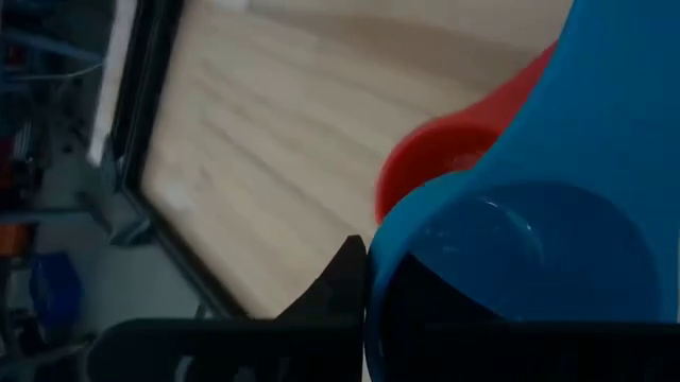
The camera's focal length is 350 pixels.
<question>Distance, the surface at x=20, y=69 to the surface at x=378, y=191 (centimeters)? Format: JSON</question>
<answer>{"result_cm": 359.4}</answer>
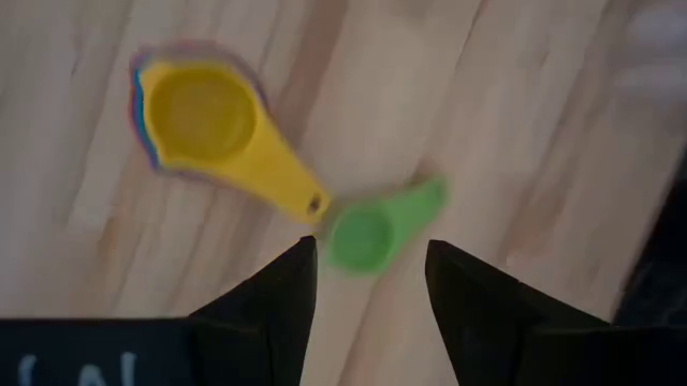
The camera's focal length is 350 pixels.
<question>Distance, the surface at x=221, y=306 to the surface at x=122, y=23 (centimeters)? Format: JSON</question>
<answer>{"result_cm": 26.1}</answer>
